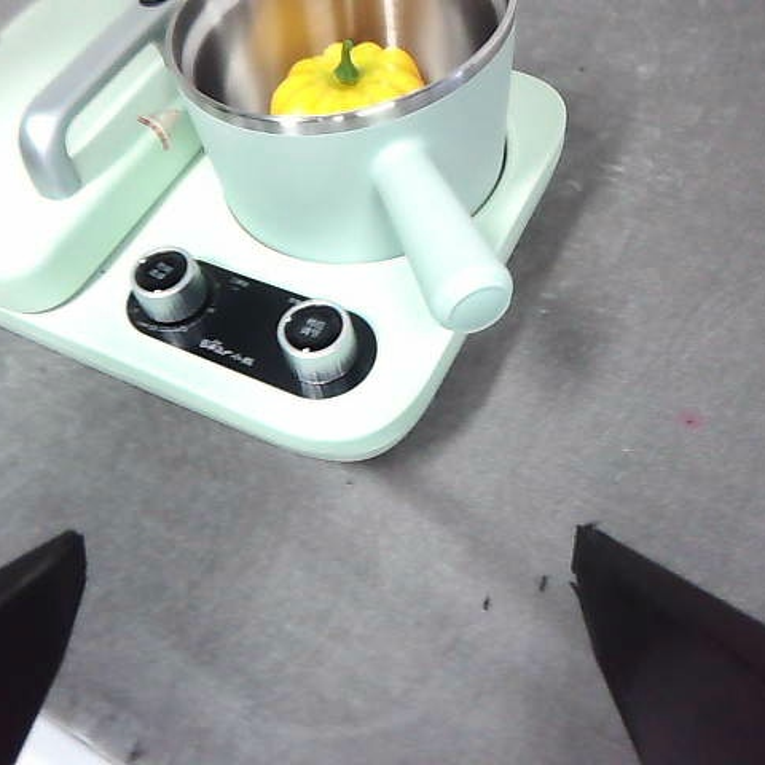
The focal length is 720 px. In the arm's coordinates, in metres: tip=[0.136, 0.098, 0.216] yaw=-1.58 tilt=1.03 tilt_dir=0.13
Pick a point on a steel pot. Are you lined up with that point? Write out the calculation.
Steel pot: pixel (388, 179)
Going straight down, the gripper lands at: (442, 761)
Offset right in the picture ≈ 0.007 m, after correcting for the viewing angle (in raw pixels, the point is left of the landing spot)
Offset up in the picture ≈ 0.193 m
Picture right, in the arm's axes = (cos(yaw), sin(yaw)) = (cos(-1.58), sin(-1.58)) = (-0.009, -1.000)
Picture up, in the arm's axes = (-sin(yaw), cos(yaw)) = (1.000, -0.009)
Move = offset right · picture right + offset up · picture up = 0.007 · (-0.009, -1.000) + 0.193 · (1.000, -0.009) = (0.193, -0.009) m
New position = tip + move = (0.136, 0.098) + (0.193, -0.009) = (0.329, 0.089) m
Distance to move = √(0.193² + (-0.009)²) = 0.193 m
Lined up (within 0.02 m)? 0.193 ≥ 0.02, so no
